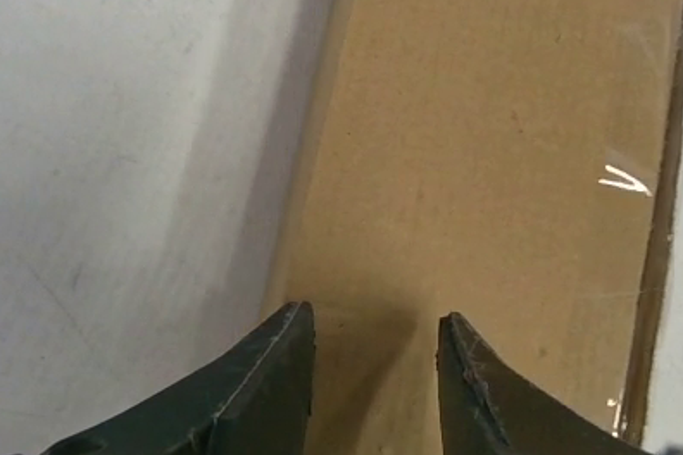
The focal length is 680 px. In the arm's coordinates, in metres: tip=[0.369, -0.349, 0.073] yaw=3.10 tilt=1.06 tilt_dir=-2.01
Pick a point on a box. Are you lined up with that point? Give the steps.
Box: pixel (488, 162)
Going straight down, the gripper lands at: (349, 322)
Error right in the image: about 0.036 m
Error up in the image: about 0.041 m
Image right, in the arm's axes = (cos(yaw), sin(yaw)) = (cos(3.10), sin(3.10)) = (-0.999, 0.042)
Image up, in the arm's axes = (-sin(yaw), cos(yaw)) = (-0.042, -0.999)
Move = error right * image right + error up * image up = 0.036 * (-0.999, 0.042) + 0.041 * (-0.042, -0.999) = (-0.038, -0.039) m
Goal = tip + move = (0.369, -0.349) + (-0.038, -0.039) = (0.331, -0.388) m
Length of the move = sqrt((-0.038)^2 + (-0.039)^2) = 0.054 m
Lined up (within 0.02 m)? 0.054 >= 0.02, so no
